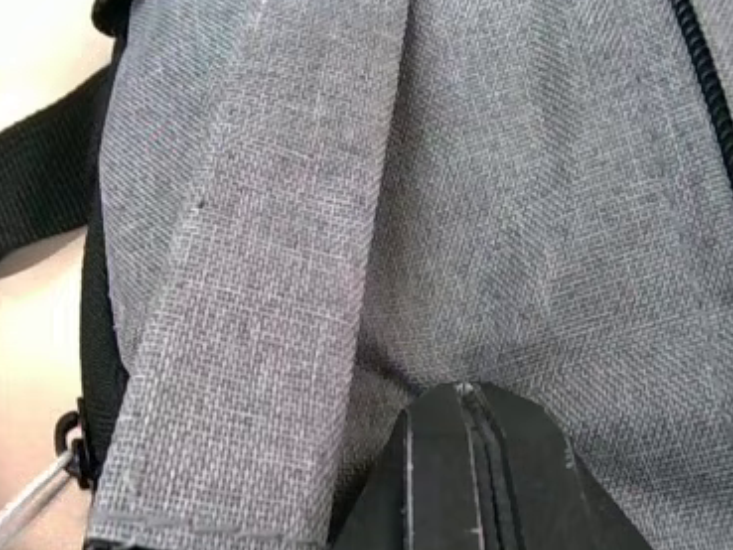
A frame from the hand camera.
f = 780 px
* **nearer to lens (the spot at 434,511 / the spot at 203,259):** The spot at 434,511.
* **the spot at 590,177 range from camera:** 9.8 cm.
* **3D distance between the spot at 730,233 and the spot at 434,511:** 4.8 cm.
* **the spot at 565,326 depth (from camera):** 9.4 cm.
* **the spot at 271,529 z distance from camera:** 7.5 cm.
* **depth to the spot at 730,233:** 8.7 cm.
